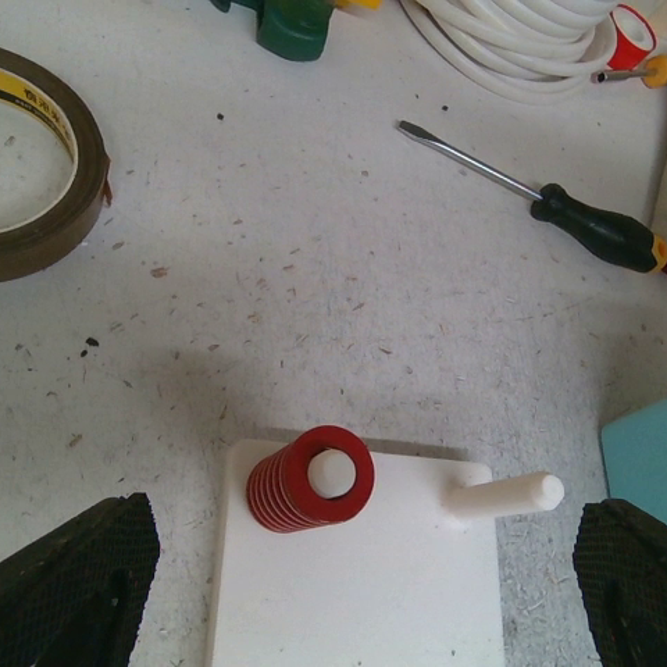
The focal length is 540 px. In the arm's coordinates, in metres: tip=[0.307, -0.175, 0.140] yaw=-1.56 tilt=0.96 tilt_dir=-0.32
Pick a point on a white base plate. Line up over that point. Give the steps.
White base plate: pixel (360, 598)
Going straight down, the gripper lands at: (235, 561)
Error right in the image: about 0.049 m
Error up in the image: about -0.012 m
Image right, in the arm's axes = (cos(yaw), sin(yaw)) = (cos(-1.56), sin(-1.56)) = (0.011, -1.000)
Image up, in the arm's axes = (-sin(yaw), cos(yaw)) = (1.000, 0.011)
Move = error right * image right + error up * image up = 0.049 * (0.011, -1.000) + (-0.012) * (1.000, 0.011) = (-0.011, -0.049) m
New position = tip + move = (0.307, -0.175) + (-0.011, -0.049) = (0.296, -0.224) m
Length of the move = sqrt((-0.011)^2 + (-0.049)^2) = 0.050 m
Already lined up (within 0.02 m)? 0.050 >= 0.02, so no
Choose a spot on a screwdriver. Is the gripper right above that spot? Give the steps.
Screwdriver: pixel (584, 224)
Going straight down, the gripper lands at: (235, 561)
Error right in the image: about 0.197 m
Error up in the image: about 0.202 m
Image right, in the arm's axes = (cos(yaw), sin(yaw)) = (cos(-1.56), sin(-1.56)) = (0.011, -1.000)
Image up, in the arm's axes = (-sin(yaw), cos(yaw)) = (1.000, 0.011)
Move = error right * image right + error up * image up = 0.197 * (0.011, -1.000) + 0.202 * (1.000, 0.011) = (0.204, -0.195) m
New position = tip + move = (0.307, -0.175) + (0.204, -0.195) = (0.511, -0.370) m
Length of the move = sqrt(0.204^2 + (-0.195)^2) = 0.282 m
Lined up (within 0.02 m)? 0.282 >= 0.02, so no
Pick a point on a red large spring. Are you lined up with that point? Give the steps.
Red large spring: pixel (311, 480)
Going straight down, the gripper lands at: (235, 561)
Error right in the image: about 0.009 m
Error up in the image: about 0.020 m
Image right, in the arm's axes = (cos(yaw), sin(yaw)) = (cos(-1.56), sin(-1.56)) = (0.011, -1.000)
Image up, in the arm's axes = (-sin(yaw), cos(yaw)) = (1.000, 0.011)
Move = error right * image right + error up * image up = 0.009 * (0.011, -1.000) + 0.020 * (1.000, 0.011) = (0.020, -0.009) m
New position = tip + move = (0.307, -0.175) + (0.020, -0.009) = (0.327, -0.184) m
Length of the move = sqrt(0.020^2 + (-0.009)^2) = 0.022 m
Lined up (within 0.02 m)? 0.022 >= 0.02, so no
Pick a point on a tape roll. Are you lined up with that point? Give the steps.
Tape roll: pixel (0, 153)
Going straight down, the gripper lands at: (235, 561)
Error right in the image: about -0.112 m
Error up in the image: about 0.153 m
Image right, in the arm's axes = (cos(yaw), sin(yaw)) = (cos(-1.56), sin(-1.56)) = (0.011, -1.000)
Image up, in the arm's axes = (-sin(yaw), cos(yaw)) = (1.000, 0.011)
Move = error right * image right + error up * image up = -0.112 * (0.011, -1.000) + 0.153 * (1.000, 0.011) = (0.152, 0.114) m
New position = tip + move = (0.307, -0.175) + (0.152, 0.114) = (0.459, -0.061) m
Length of the move = sqrt(0.152^2 + 0.114^2) = 0.190 m
Lined up (within 0.02 m)? 0.190 >= 0.02, so no
